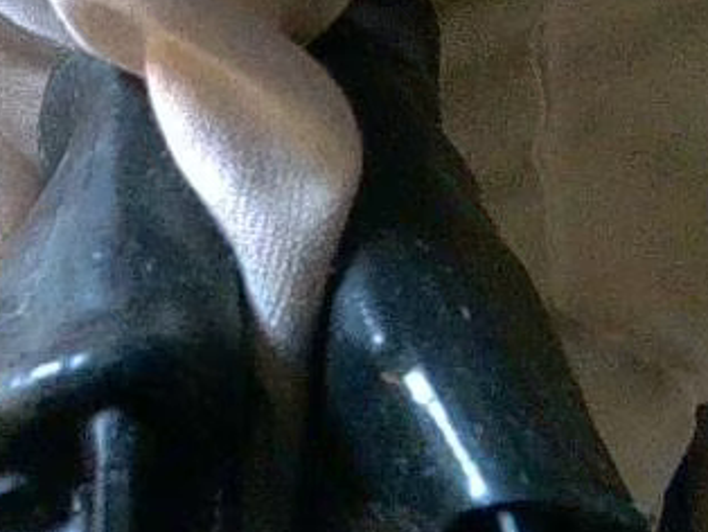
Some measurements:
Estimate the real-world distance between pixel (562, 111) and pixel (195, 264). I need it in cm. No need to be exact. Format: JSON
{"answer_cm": 6}
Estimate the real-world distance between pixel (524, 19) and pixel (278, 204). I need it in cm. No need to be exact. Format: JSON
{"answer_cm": 5}
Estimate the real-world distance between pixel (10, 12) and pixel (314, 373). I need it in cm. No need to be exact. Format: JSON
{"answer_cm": 5}
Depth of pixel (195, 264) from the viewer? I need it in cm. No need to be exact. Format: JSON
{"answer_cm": 5}
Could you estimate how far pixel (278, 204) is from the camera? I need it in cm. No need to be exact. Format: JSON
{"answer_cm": 5}
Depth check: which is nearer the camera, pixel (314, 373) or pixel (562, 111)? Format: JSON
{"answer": "pixel (314, 373)"}
